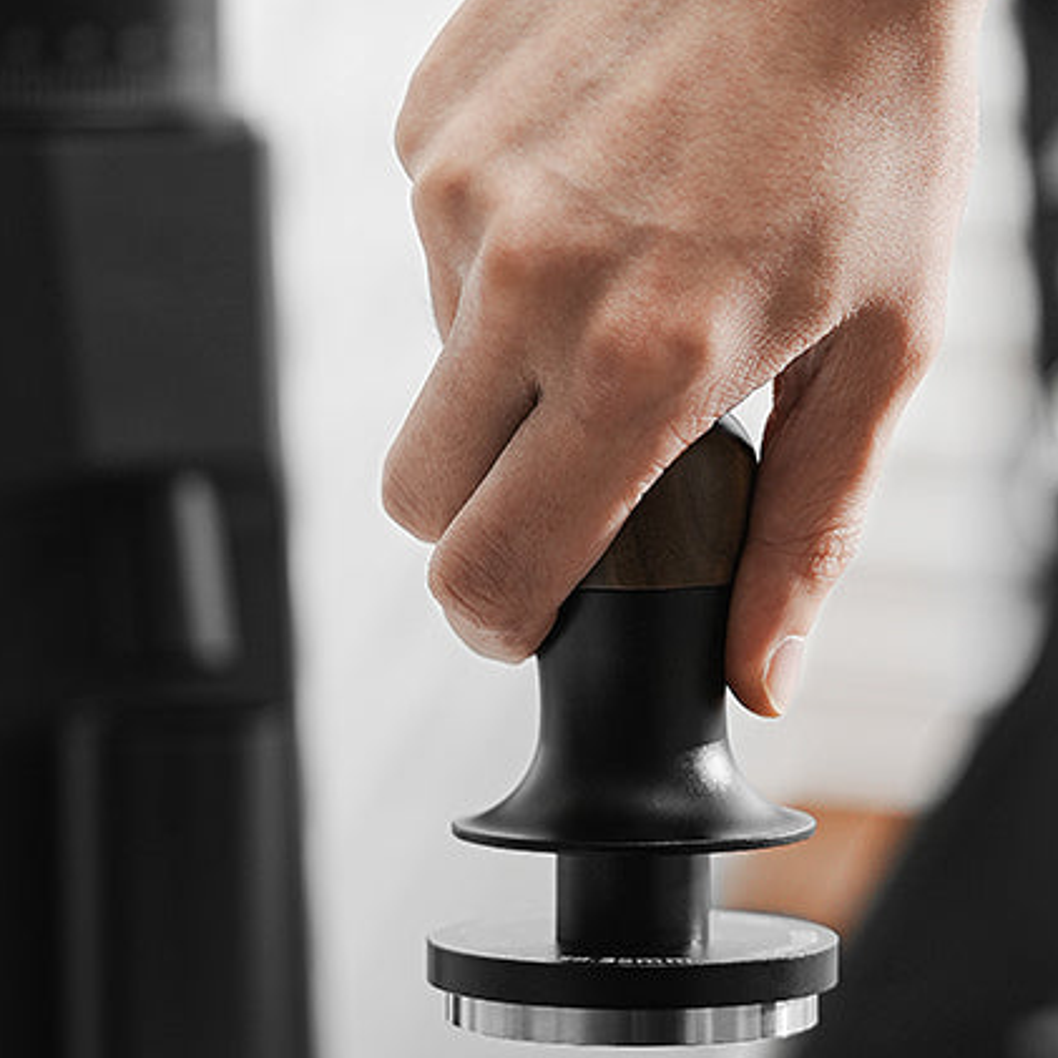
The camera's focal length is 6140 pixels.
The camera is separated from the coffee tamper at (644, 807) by 955 mm.
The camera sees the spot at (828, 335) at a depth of 981 mm.
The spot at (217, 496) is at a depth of 1314 mm.
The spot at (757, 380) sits 967 mm from the camera.
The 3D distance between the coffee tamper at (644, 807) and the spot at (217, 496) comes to 377 mm.
